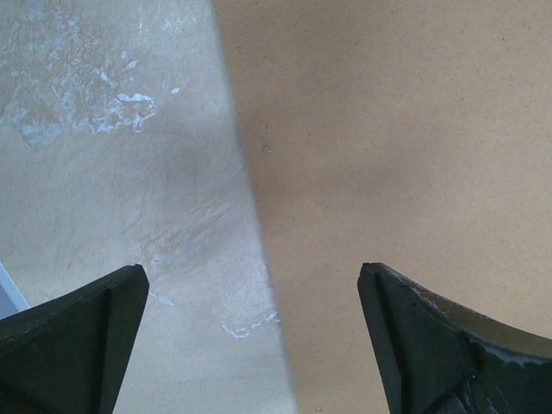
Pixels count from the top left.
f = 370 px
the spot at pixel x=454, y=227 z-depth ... 0.22 metres
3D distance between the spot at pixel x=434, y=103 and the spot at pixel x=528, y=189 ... 0.08 metres
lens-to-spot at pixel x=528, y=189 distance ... 0.21 metres
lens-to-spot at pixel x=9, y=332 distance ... 0.08 metres
